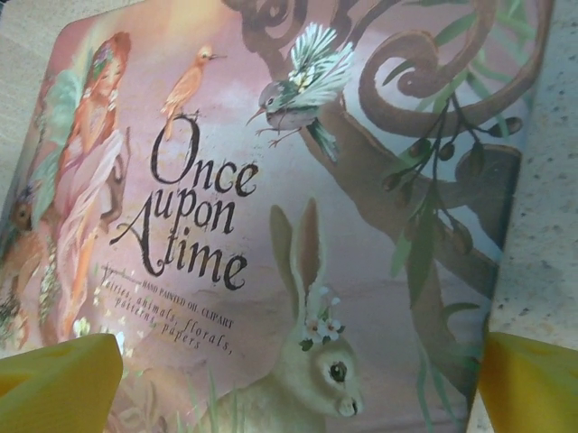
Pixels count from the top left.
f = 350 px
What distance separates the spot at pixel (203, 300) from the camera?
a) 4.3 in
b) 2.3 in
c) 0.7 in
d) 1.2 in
a
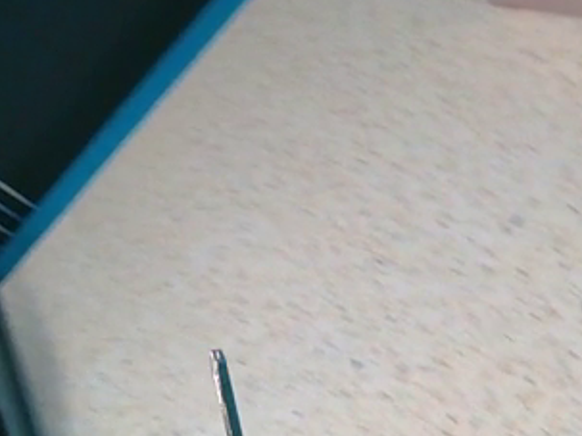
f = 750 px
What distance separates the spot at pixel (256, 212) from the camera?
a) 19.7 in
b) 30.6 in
a
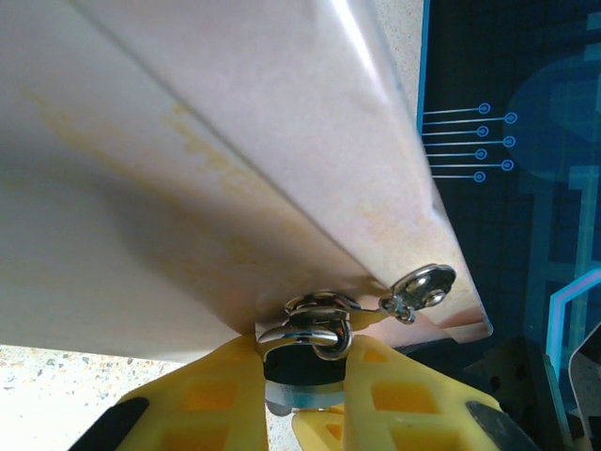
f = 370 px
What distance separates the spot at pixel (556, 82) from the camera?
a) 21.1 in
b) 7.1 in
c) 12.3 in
a
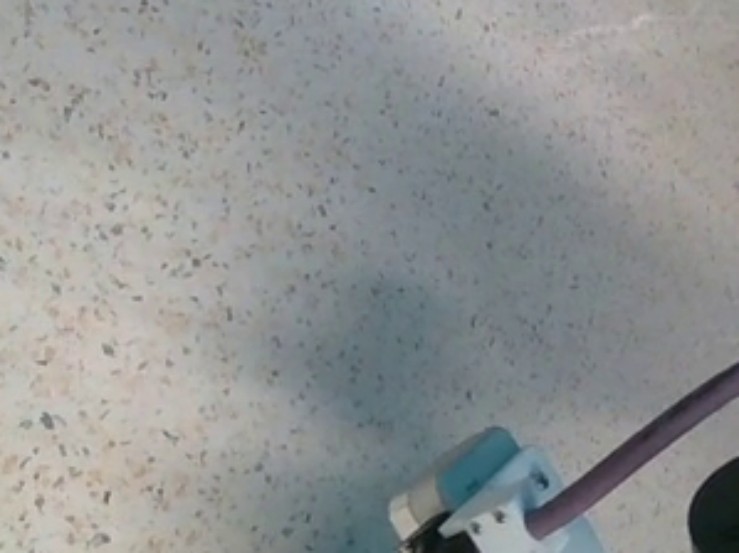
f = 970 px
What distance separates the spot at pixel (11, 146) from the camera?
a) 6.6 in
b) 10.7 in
b
